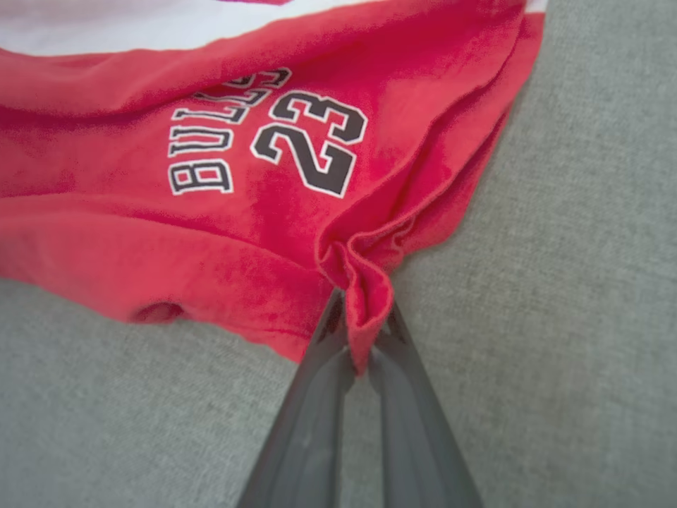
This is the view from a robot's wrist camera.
Question: The surface at (520, 73) — depth?
[A] 16 centimeters
[B] 11 centimeters
Answer: [B]

Question: The surface at (411, 32) — depth?
[A] 19 centimeters
[B] 11 centimeters
[C] 6 centimeters
[D] 4 centimeters
Answer: [B]

Question: The surface at (198, 491) — depth?
[A] 10 centimeters
[B] 20 centimeters
[C] 40 centimeters
Answer: [A]

Question: The surface at (587, 269) — depth?
[A] 8 centimeters
[B] 5 centimeters
[C] 3 centimeters
[D] 2 centimeters
Answer: [A]

Question: The surface at (350, 257) — depth?
[A] 22 centimeters
[B] 14 centimeters
[C] 9 centimeters
[D] 6 centimeters
Answer: [C]

Question: The surface at (211, 352) — depth?
[A] 11 centimeters
[B] 6 centimeters
[C] 20 centimeters
[D] 36 centimeters
Answer: [A]

Question: Estimate the distance from the camera to the surface at (388, 212).
[A] 2 centimeters
[B] 10 centimeters
[C] 6 centimeters
[D] 4 centimeters
Answer: [B]

